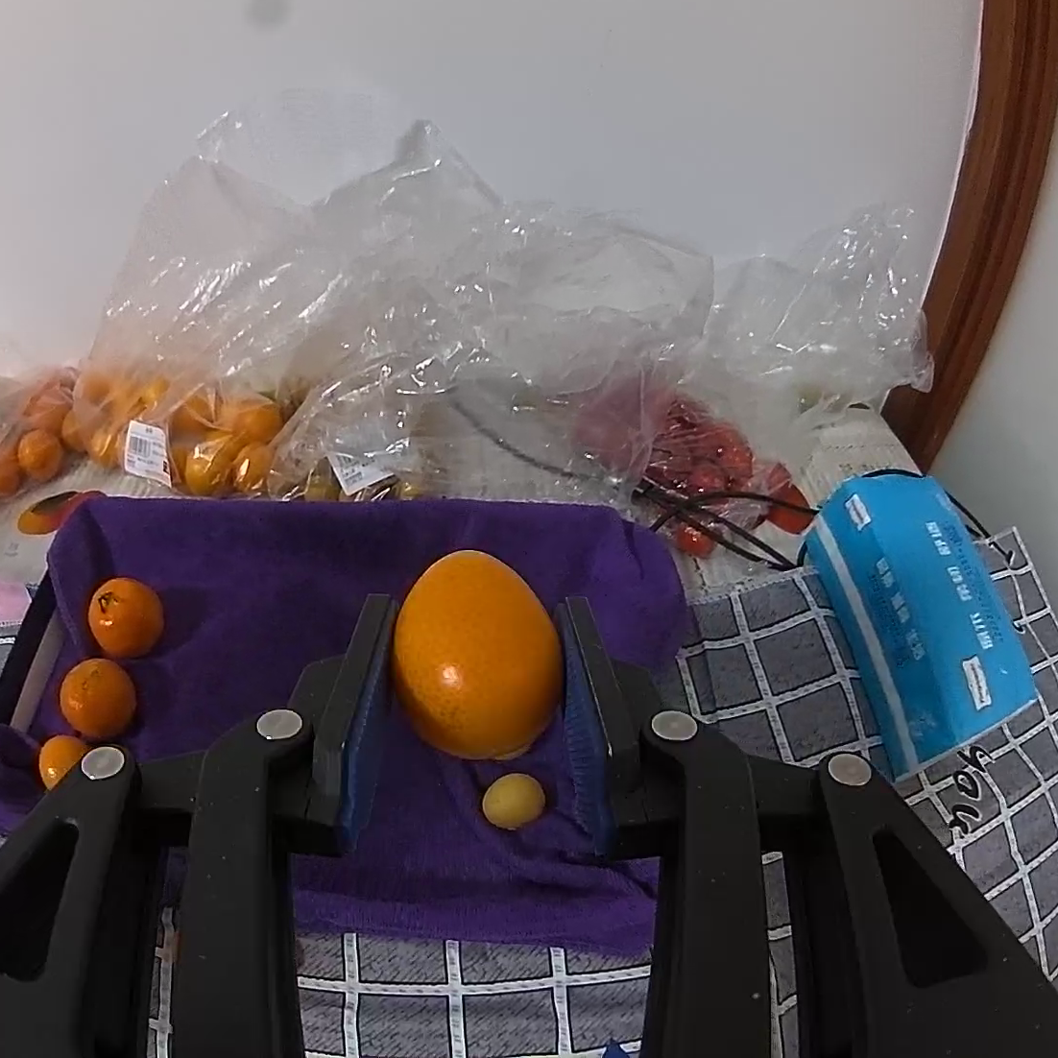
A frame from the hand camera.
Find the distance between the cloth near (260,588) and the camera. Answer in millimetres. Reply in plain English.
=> I'd estimate 308 millimeters.
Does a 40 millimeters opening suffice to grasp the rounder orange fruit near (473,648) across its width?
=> Yes
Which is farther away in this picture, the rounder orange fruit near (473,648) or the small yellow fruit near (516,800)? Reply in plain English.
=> The small yellow fruit lies farther out.
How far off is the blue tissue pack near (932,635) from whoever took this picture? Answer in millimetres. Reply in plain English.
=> The camera is 207 millimeters from the blue tissue pack near (932,635).
